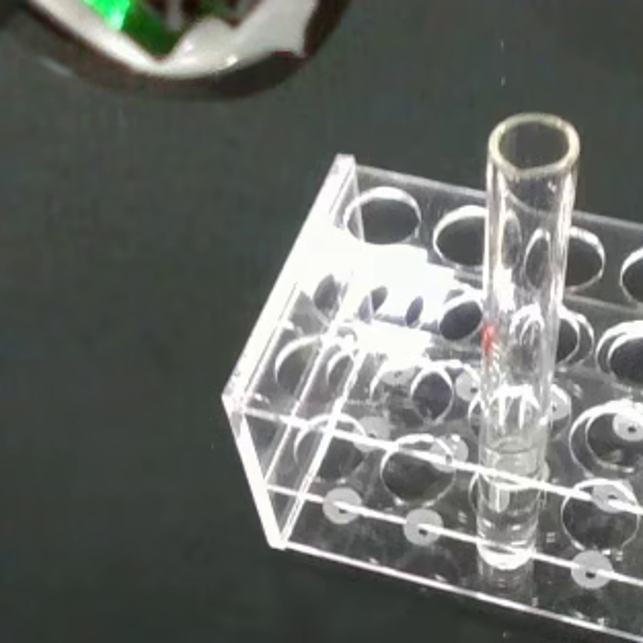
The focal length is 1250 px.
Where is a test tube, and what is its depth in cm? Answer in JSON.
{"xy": [533, 144], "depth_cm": 22.8}
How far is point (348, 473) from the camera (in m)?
0.342
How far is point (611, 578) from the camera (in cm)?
33.4
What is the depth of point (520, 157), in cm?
23.2
